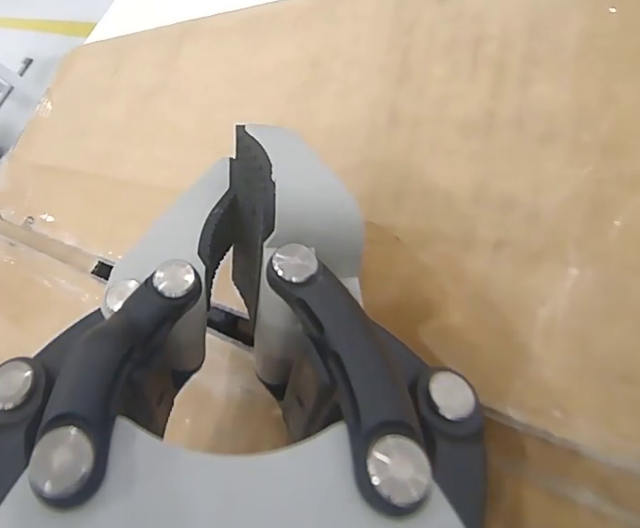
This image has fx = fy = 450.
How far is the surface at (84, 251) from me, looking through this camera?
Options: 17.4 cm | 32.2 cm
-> 17.4 cm
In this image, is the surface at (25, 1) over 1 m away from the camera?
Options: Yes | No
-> Yes
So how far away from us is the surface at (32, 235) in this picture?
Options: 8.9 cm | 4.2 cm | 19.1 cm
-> 19.1 cm
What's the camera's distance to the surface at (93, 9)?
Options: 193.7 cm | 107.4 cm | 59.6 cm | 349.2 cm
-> 193.7 cm
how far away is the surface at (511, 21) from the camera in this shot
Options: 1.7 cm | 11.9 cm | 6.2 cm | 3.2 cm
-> 11.9 cm
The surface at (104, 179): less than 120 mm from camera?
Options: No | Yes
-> No
